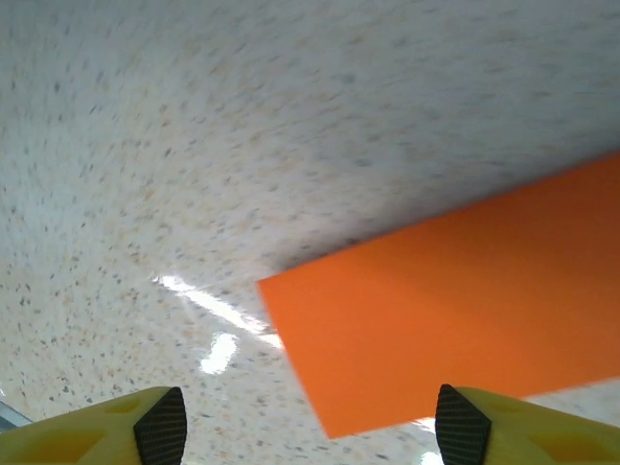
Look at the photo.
end effector lateral offset to the paper at x=472, y=303: 7.0 centimetres right
measured depth of the paper at x=472, y=303: 17.7 centimetres
